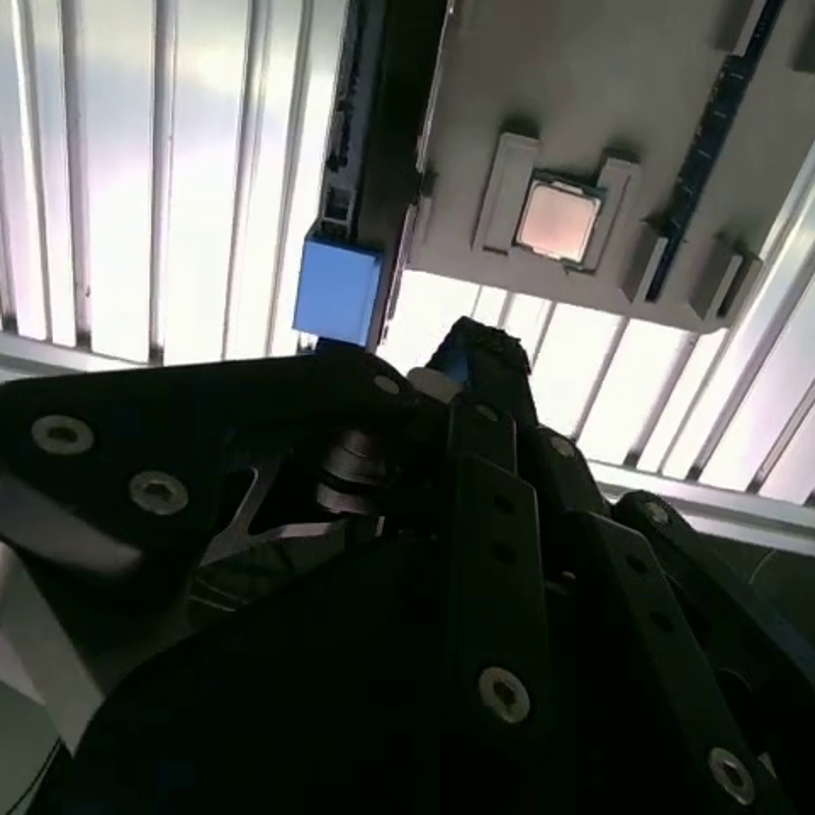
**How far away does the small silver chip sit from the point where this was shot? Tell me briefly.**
The z-distance from the camera to the small silver chip is 12.1 inches.

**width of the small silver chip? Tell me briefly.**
The small silver chip is approximately 1.3 inches in width.

